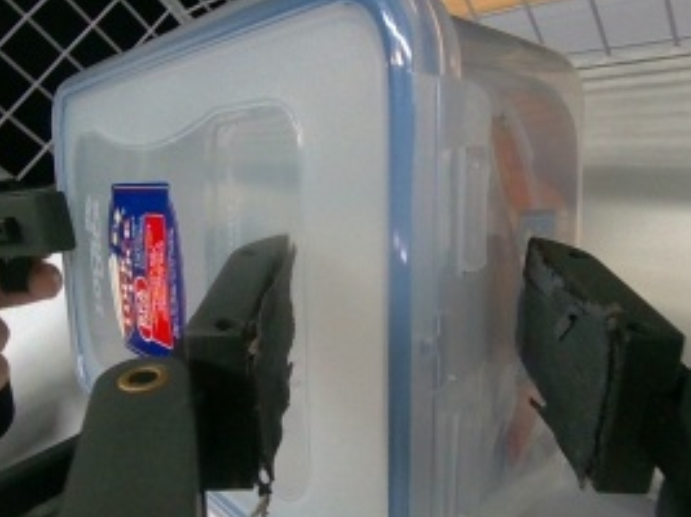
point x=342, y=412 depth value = 9.2 centimeters
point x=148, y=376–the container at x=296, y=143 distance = 4.7 centimeters
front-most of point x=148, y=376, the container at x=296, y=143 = Point x=148, y=376
